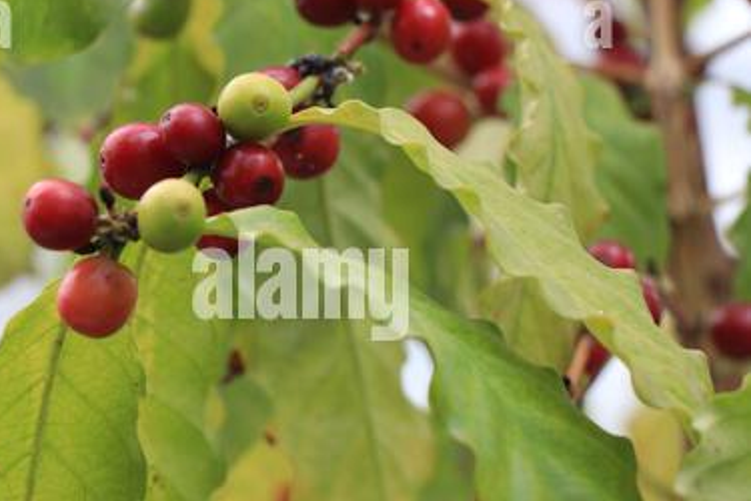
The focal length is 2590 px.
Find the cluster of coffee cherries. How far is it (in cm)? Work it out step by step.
Pixel: (177, 185)
Endpoints: (61, 285), (333, 69)
Size in the image = √((333 − 61)² + (285 − 69)²) = 347 px
Actual size ≈ 6.6 cm
Depth = focal length × actual size / size in the image = 2590 × 6.6 / 347 = 49.3 cm
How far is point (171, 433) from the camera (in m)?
0.562
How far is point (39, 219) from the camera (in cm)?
48.6
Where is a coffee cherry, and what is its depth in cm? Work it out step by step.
Pixel: (97, 297)
Endpoints: (71, 327), (123, 267)
Size in the image = √((123 − 71)² + (327 − 267)²) = 79 px
Actual size ≈ 1.5 cm
Depth = focal length × actual size / size in the image = 2590 × 1.5 / 79 = 49.2 cm
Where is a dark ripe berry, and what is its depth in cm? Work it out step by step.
Pixel: (137, 159)
Endpoints: (101, 167), (173, 155)
Size in the image = √((173 − 101)² + (167 − 155)²) = 73 px
Actual size ≈ 1.4 cm
Depth = focal length × actual size / size in the image = 2590 × 1.4 / 73 = 49.7 cm
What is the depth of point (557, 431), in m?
0.460
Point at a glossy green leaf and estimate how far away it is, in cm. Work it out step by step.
Pixel: (547, 259)
Endpoints: (347, 103), (707, 395)
Size in the image = √((707 − 347)² + (395 − 103)²) = 464 px
Actual size ≈ 8.4 cm
Depth = focal length × actual size / size in the image = 2590 × 8.4 / 464 = 46.9 cm
